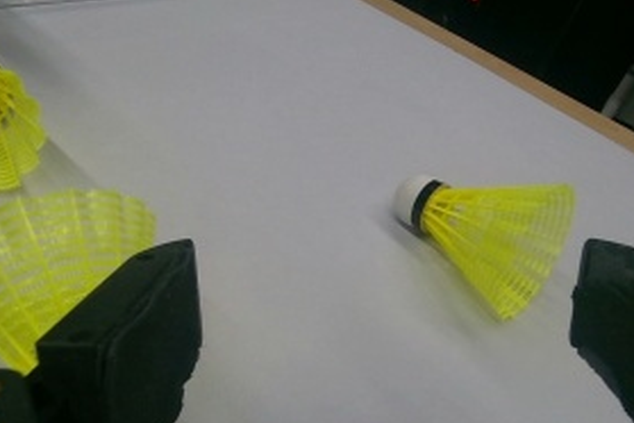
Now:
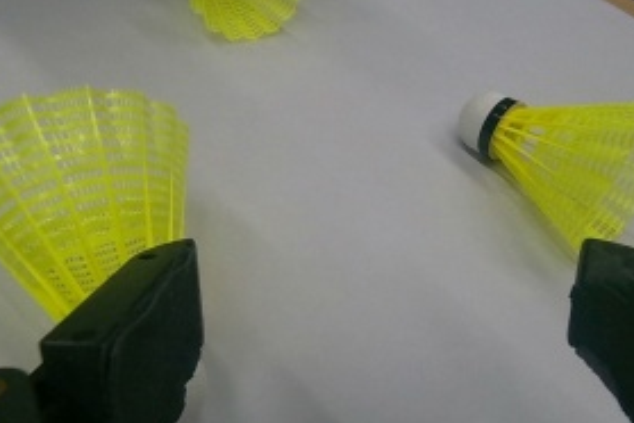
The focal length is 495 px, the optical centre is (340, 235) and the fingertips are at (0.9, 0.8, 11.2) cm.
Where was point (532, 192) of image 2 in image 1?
[458, 261]
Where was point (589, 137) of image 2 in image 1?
[502, 213]
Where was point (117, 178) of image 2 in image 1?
[94, 264]
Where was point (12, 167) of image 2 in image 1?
[4, 257]
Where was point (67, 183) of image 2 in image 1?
[51, 269]
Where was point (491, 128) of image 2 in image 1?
[421, 206]
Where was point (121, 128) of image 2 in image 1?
[98, 221]
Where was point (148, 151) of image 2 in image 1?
[121, 239]
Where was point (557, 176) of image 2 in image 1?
[479, 246]
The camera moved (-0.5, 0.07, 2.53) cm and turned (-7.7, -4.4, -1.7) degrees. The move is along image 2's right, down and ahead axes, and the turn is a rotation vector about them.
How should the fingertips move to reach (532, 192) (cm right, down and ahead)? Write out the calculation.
Same point in image 1: (458, 261)
Lens distortion: small
Corrected for the turn = (458, 261) rotated by (7.7, 4.4, 1.7) degrees = (499, 198)
Shift in x = 499 - 532 = -33 px
Pixels from centre = 499 - 340 = 159 px
Depth = (focal length × move right - pixels from centre × move ahead) / shift = (495 × (-0.5) - 159 × 2.53) / (-33) = (-247.5 - 402.27) / (-33) = -649.77 / (-33) = 19.7 cm
Right of the camera = (x - centre x) × depth / focal length = (532 - 340) × 19.7 / 495 = 7.6 cm
Down from the camera = (y - centre y) × depth / focal length = (192 - 235) × 19.7 / 495 = -1.7 cm
Offset = (right, down, depth) - fingertips = (7.6, -1.7, 19.7) - (0.9, 0.8, 11.2) = (6.7, -2.5, 8.5) cm
If I closed now, would that point be between the fingertips? no
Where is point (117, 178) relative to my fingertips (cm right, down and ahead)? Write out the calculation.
Same point in image 1: (94, 264)
Lens distortion: small
Corrected for the turn = (94, 264) rotated by (7.7, 4.4, 1.7) degrees = (140, 191)
Shift in x = 140 - 117 = 23 px
Pixels from centre = 140 - 340 = -200 px
Depth = (focal length × move right - pixels from centre × move ahead) / shift = (495 × (-0.5) - (-200) × 2.53) / 23 = (-247.5 - (-506)) / 23 = 258.5 / 23 = 11.2 cm
Right of the camera = (x - centre x) × depth / focal length = (117 - 340) × 11.2 / 495 = -5.0 cm
Down from the camera = (y - centre y) × depth / focal length = (178 - 235) × 11.2 / 495 = -1.3 cm
Offset = (right, down, depth) - fingertips = (-5.0, -1.3, 11.2) - (0.9, 0.8, 11.2) = (-5.9, -2.1, 0.0) cm
If I closed now, would that point be between the fingertips? no
